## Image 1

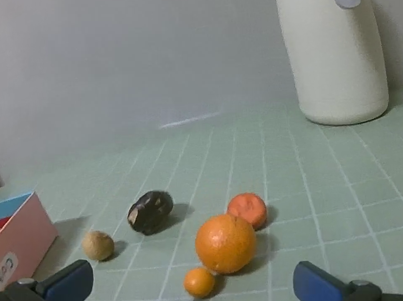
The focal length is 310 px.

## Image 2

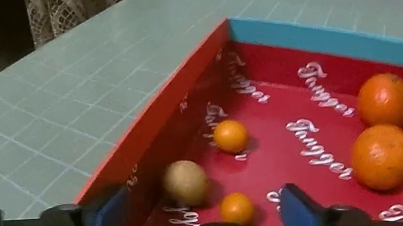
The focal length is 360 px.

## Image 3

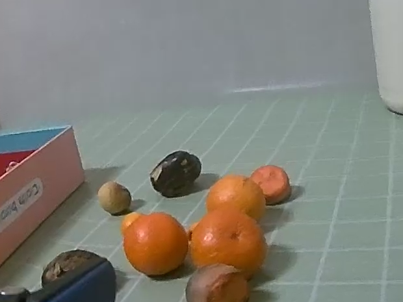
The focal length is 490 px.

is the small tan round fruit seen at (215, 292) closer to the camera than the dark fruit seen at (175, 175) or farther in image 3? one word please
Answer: closer
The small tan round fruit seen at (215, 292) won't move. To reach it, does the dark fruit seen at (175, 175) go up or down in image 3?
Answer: down
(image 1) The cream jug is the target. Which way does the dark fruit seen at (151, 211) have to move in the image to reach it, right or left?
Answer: right
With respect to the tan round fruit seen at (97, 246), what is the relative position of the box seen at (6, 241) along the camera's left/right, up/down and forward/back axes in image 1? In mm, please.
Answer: left: 89 / up: 1 / back: 9
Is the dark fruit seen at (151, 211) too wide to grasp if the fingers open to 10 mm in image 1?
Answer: yes
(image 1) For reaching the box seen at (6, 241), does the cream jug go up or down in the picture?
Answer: down
